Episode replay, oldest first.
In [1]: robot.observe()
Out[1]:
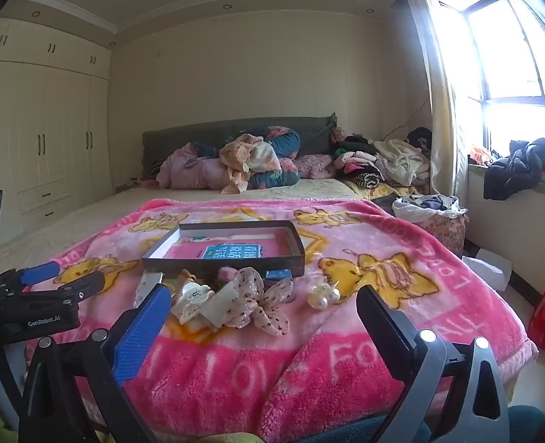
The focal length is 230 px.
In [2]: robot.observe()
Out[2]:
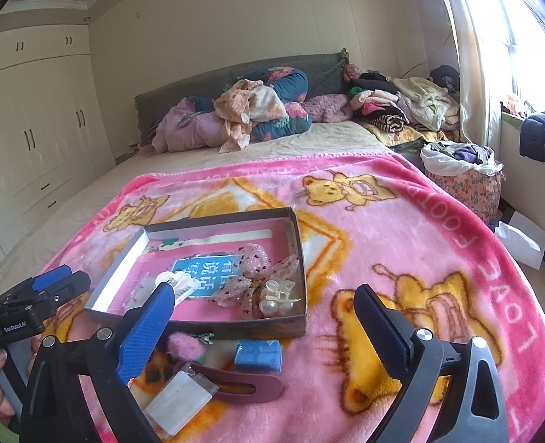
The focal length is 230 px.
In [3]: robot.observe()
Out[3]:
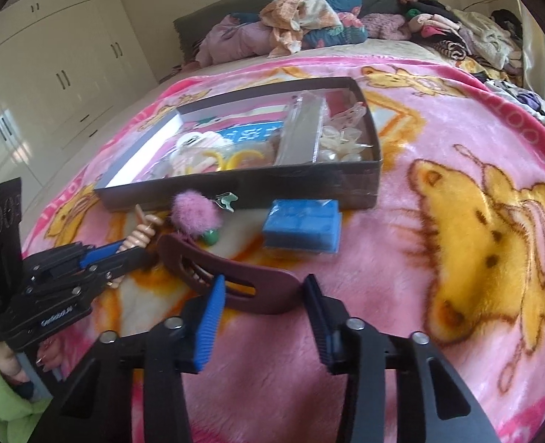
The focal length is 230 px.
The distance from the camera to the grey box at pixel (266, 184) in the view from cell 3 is 15.3 centimeters.
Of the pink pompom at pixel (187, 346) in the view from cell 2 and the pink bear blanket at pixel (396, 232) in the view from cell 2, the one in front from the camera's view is the pink pompom.
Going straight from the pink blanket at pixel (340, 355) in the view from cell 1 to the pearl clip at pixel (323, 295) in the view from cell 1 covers 9.6 centimeters.
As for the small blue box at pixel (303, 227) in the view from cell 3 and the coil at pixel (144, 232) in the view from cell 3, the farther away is the coil.
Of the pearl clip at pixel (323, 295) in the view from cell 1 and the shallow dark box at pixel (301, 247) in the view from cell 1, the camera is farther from the shallow dark box.
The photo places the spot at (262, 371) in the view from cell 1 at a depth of 20.7 centimeters.
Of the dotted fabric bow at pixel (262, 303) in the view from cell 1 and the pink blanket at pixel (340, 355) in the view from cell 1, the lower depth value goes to the pink blanket.
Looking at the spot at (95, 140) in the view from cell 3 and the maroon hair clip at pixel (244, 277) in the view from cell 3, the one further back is the spot at (95, 140) in the view from cell 3.
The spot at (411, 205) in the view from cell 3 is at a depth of 13.6 centimeters.
